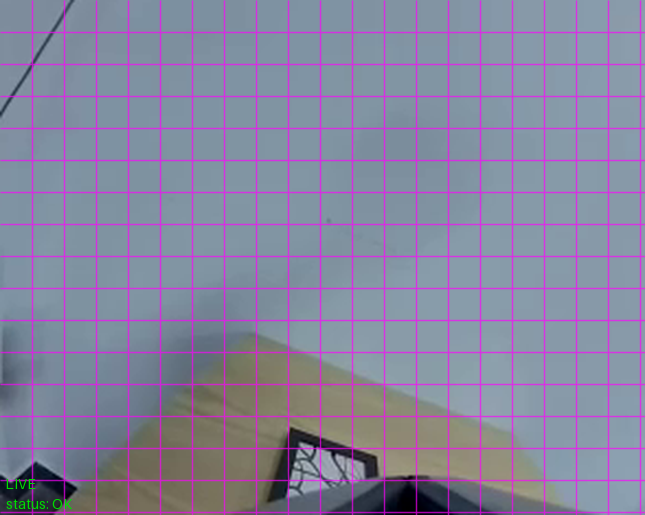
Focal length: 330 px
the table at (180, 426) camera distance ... 0.312 m
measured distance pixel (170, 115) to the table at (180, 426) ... 0.551 m
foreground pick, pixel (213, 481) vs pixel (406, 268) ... Pixel (213, 481)
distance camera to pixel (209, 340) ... 0.635 m
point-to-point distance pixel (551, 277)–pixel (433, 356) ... 0.293 m
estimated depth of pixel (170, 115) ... 0.616 m
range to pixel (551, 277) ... 0.556 m
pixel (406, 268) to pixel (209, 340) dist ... 0.403 m
